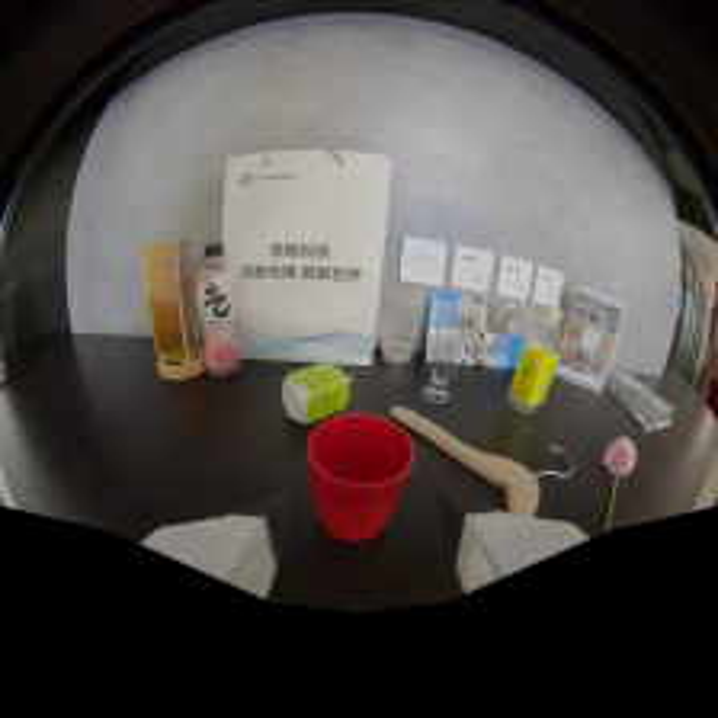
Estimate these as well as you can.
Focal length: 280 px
(1) Depth of the white paper bag at (306, 242) from the viewer in m? Leave out the unit.
Solution: 0.388
(2) I want to know how far the surface at (181, 206) is from the camera. Measure in m. Leave out the unit.
Solution: 0.428
(3) depth of the small bottle at (216, 318)
Measure in m. Leave out the unit.
Solution: 0.374
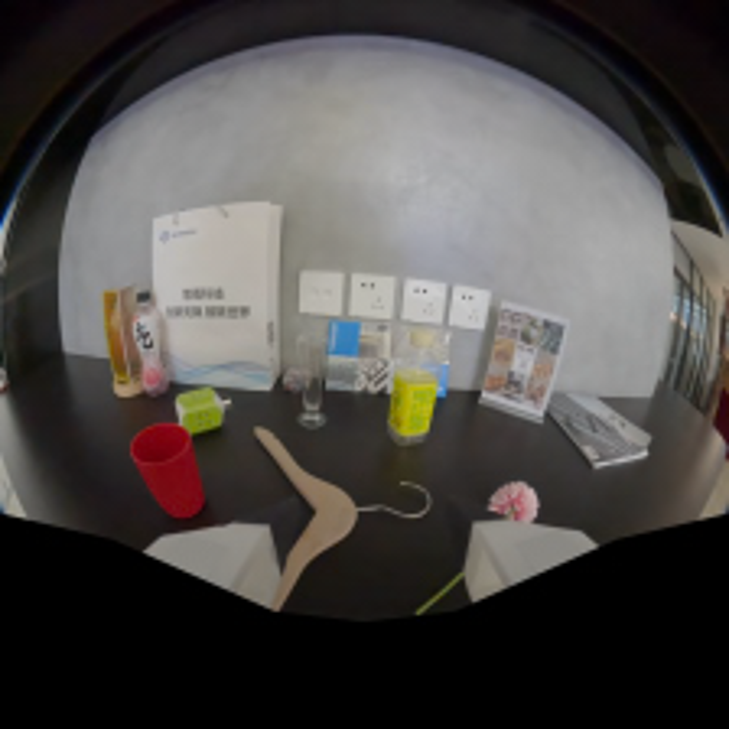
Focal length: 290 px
(4) Depth of the surface at (509, 398) from the viewer in m? Leave out the unit.
Solution: 0.540
(5) I want to know how far the red cup at (167, 470) is from the camera. Measure in m. Leave out the unit.
Solution: 0.203
(6) depth of the white paper bag at (219, 294)
Measure in m. Leave out the unit.
Solution: 0.451
